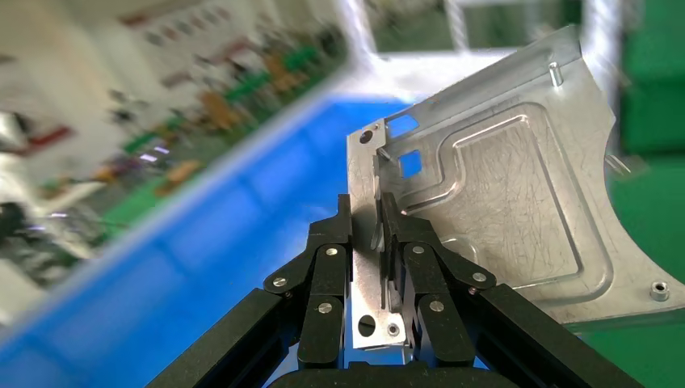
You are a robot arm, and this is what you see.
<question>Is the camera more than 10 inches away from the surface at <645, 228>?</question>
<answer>Yes</answer>
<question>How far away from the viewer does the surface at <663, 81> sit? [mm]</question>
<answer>1042 millimeters</answer>
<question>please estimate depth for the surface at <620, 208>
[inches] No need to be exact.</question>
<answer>25 inches</answer>
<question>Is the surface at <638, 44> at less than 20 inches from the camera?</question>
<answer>No</answer>
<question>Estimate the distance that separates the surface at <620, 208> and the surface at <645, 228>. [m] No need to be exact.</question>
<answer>0.06 meters</answer>
